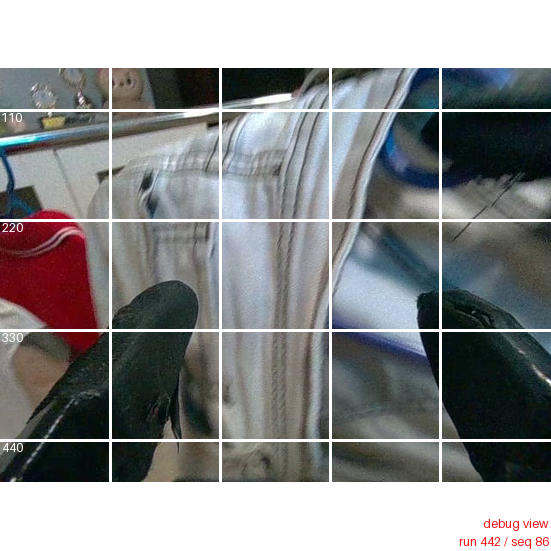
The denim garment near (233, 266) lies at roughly 129 mm from the camera.
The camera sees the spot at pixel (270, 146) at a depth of 136 mm.
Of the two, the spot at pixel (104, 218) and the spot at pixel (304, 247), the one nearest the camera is the spot at pixel (304, 247).
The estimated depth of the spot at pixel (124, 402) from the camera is 61 mm.
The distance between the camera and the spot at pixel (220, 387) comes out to 126 mm.
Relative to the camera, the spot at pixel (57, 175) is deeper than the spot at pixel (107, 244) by 543 mm.
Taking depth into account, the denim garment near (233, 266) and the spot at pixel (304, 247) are 28 mm apart.
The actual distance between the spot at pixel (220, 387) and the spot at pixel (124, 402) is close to 67 mm.
